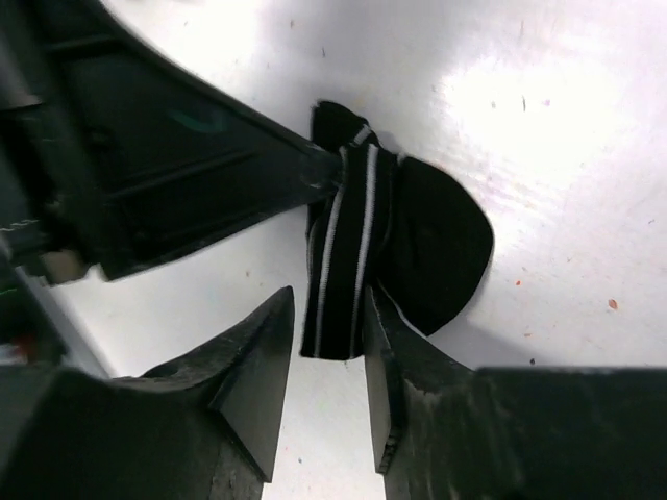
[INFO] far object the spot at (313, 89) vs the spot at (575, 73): the spot at (313, 89)
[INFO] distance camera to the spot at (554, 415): 3.1 centimetres
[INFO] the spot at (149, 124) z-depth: 11.9 centimetres
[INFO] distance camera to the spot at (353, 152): 14.8 centimetres
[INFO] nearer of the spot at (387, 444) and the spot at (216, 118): the spot at (387, 444)
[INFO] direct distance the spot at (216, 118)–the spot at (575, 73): 11.3 centimetres
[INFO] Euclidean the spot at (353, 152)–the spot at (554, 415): 12.7 centimetres
